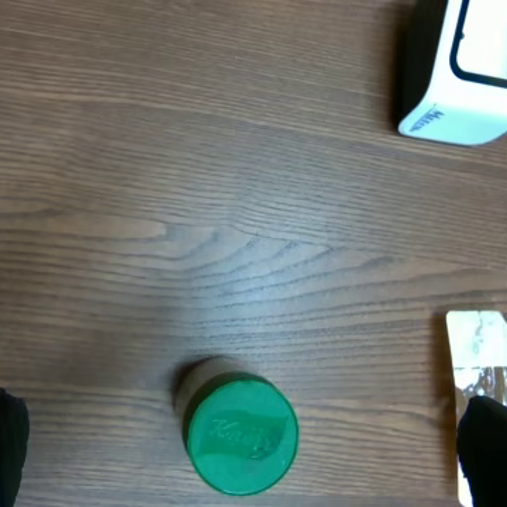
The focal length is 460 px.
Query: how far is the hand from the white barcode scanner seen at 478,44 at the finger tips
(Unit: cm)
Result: The white barcode scanner seen at 478,44 lies roughly 34.3 cm from the fingertips.
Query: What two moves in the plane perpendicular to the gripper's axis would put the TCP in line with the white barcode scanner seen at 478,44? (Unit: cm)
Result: Aligning the claw with the white barcode scanner seen at 478,44 in the gripper's frame takes 17.3 cm right and 6.5 cm up.
